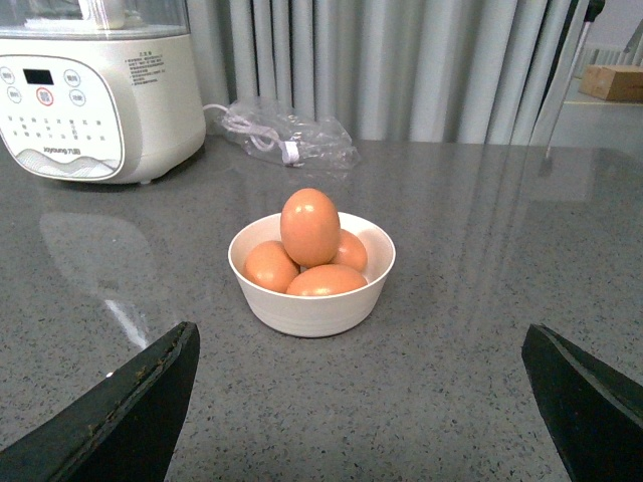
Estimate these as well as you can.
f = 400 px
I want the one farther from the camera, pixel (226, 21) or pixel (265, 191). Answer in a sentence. Pixel (226, 21) lies farther out.
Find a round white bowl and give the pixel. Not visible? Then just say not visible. (312, 302)
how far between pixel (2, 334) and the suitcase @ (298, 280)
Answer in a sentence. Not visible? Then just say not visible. not visible
